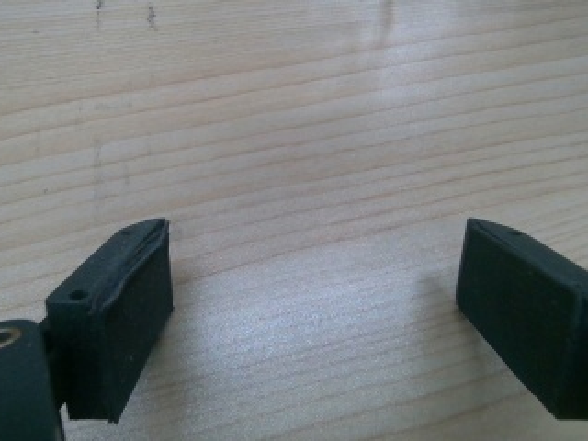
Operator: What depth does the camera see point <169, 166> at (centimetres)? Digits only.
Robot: 13
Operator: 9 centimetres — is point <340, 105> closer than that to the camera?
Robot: no
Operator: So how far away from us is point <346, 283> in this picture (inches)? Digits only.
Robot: 4
